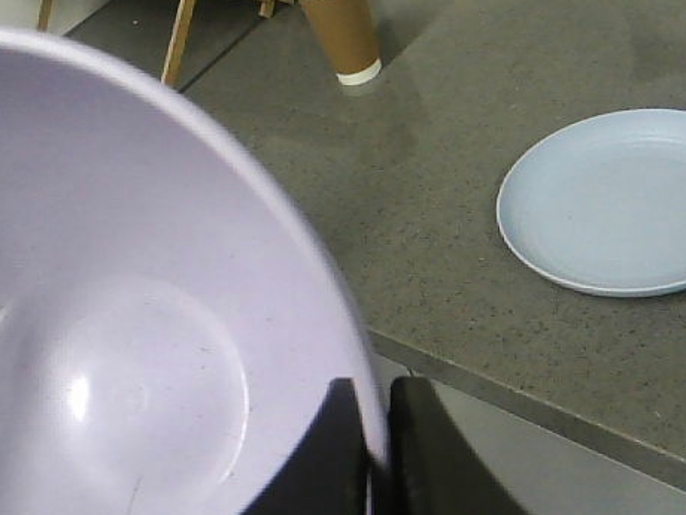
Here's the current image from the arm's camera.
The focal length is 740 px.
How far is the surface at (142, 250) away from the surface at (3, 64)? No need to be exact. about 5 cm
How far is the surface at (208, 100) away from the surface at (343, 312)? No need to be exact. about 97 cm
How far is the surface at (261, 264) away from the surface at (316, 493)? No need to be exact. about 7 cm
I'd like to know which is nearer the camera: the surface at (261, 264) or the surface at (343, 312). the surface at (343, 312)
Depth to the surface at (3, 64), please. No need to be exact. about 13 cm
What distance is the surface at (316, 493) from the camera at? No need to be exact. about 8 cm
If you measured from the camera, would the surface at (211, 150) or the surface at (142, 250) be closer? the surface at (211, 150)
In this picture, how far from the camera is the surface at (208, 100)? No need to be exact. about 104 cm
